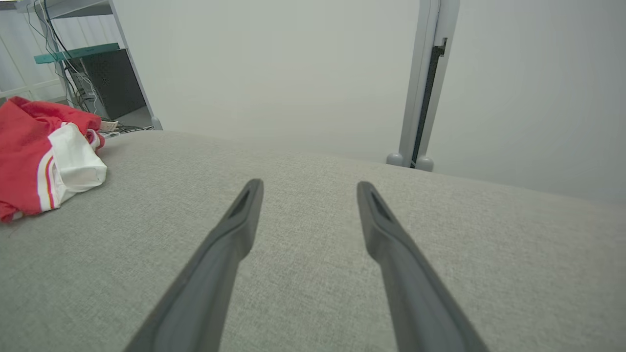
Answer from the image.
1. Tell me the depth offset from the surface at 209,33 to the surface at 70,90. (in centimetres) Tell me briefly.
93.7 cm behind.
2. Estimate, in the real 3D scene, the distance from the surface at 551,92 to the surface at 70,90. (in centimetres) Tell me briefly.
About 247.0 cm.
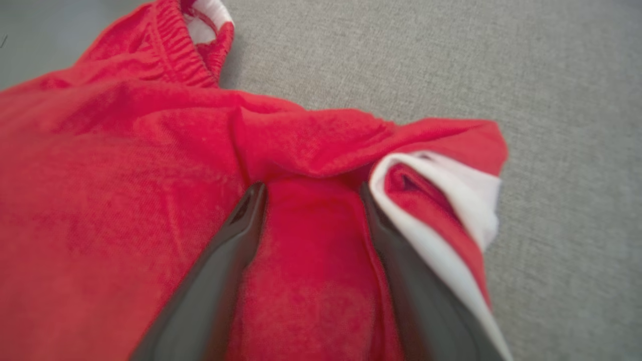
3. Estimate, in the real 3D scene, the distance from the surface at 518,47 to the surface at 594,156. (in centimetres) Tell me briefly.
About 5.5 cm.
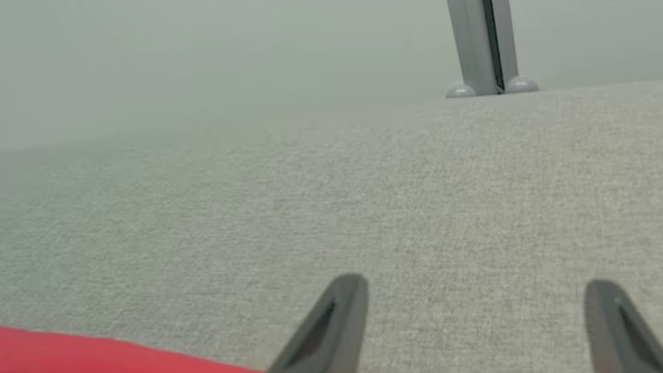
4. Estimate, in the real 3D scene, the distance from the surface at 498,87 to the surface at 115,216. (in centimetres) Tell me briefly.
About 44.4 cm.
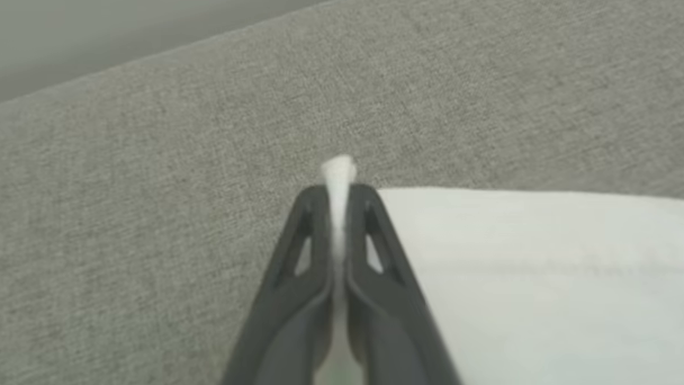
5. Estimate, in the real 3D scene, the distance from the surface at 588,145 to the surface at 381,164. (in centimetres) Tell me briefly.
About 5.5 cm.
